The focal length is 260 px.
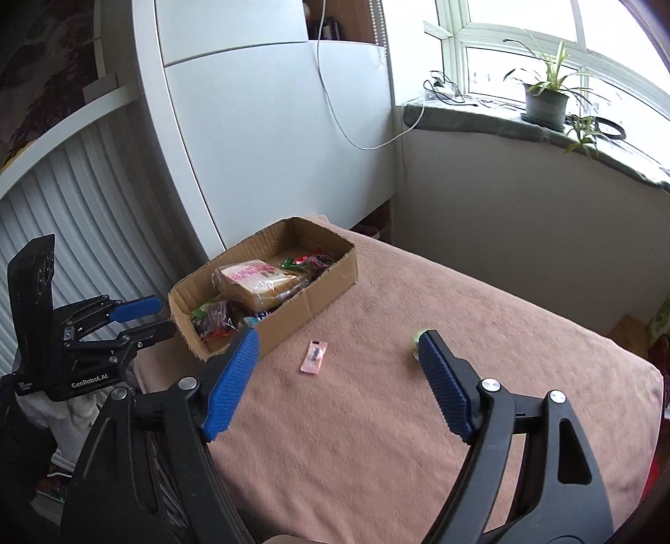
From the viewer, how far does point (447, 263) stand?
34.62 inches

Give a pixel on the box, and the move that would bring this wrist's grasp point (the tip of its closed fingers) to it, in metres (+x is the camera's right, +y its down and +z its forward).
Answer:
(310, 293), offset (-0.034, -0.001, 0.189)

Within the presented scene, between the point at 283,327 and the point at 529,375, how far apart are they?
1.041ft

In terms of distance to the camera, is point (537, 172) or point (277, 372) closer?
point (277, 372)

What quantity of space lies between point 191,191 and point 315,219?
0.284 meters

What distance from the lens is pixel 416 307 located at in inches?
13.34

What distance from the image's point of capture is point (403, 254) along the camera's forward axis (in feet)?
1.395

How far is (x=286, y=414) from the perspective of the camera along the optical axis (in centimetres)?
24.7

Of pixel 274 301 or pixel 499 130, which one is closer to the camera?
pixel 274 301

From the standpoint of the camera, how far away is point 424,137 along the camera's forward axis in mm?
676

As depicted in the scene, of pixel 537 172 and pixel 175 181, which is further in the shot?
pixel 537 172

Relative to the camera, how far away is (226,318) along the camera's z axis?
0.324 m

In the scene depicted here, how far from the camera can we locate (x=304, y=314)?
13.01 inches

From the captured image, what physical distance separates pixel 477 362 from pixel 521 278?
610mm

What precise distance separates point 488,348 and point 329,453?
0.732ft

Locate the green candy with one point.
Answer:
(416,337)

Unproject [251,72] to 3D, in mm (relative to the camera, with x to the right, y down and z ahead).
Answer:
(-152, -340, 344)

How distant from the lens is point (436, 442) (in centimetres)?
20.0

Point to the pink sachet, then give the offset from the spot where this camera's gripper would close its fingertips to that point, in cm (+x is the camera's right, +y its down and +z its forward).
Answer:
[314,356], offset (-2.9, 7.6, 17.0)

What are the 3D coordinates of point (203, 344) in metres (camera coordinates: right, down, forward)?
(-0.191, 0.114, 0.321)
